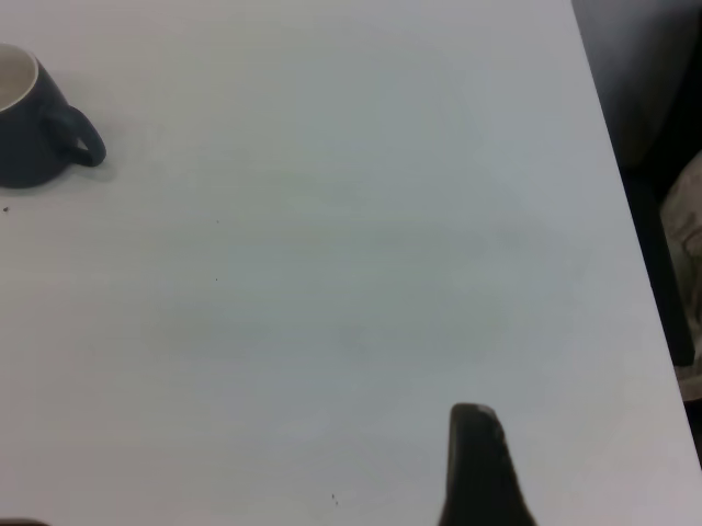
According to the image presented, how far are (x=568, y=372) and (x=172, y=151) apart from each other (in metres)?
0.374

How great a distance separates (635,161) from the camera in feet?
4.025

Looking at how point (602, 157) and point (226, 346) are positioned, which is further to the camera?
point (602, 157)

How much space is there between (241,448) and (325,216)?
201mm

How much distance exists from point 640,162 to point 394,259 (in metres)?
0.823

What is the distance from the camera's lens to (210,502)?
17.66 inches

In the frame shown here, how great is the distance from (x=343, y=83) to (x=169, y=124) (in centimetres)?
16.5

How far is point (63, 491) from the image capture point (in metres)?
0.450

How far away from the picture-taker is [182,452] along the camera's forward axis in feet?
1.522

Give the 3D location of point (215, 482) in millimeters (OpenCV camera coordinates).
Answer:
(-88, 145, 454)

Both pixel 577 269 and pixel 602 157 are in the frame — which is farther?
pixel 602 157

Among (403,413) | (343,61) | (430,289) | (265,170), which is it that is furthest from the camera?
(343,61)

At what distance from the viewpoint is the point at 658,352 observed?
0.507 m

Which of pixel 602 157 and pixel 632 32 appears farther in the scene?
pixel 632 32

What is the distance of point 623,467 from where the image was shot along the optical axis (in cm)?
46.5

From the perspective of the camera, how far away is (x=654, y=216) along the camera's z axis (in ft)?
3.005

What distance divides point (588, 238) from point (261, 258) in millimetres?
269

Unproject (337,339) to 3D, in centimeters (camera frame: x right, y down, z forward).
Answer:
(-0.6, 5.4, 50.5)

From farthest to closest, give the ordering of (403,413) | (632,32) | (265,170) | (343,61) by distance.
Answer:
(632,32) → (343,61) → (265,170) → (403,413)

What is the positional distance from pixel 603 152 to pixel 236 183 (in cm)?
32.4

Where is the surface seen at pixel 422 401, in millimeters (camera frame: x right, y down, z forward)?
(56, 97, 484)

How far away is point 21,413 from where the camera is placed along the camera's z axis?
0.474 meters

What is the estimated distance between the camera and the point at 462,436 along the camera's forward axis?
0.111 m
